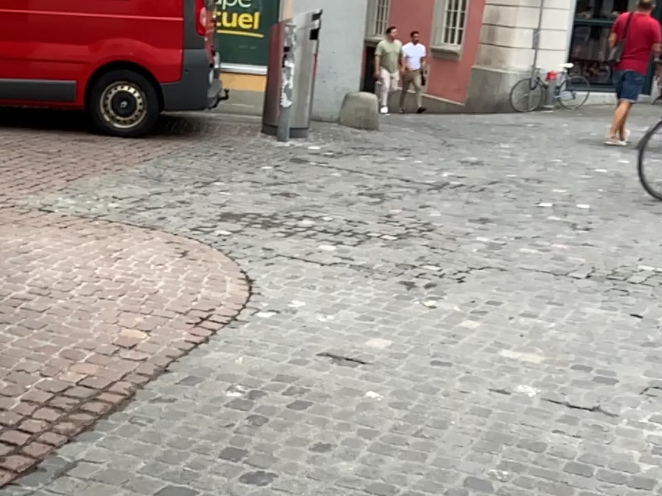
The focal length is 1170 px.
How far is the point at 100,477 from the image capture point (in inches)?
137

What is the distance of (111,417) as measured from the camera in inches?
156

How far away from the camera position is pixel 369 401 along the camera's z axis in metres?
4.23

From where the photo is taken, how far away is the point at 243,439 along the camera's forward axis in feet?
12.5

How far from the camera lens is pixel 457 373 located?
4.59m
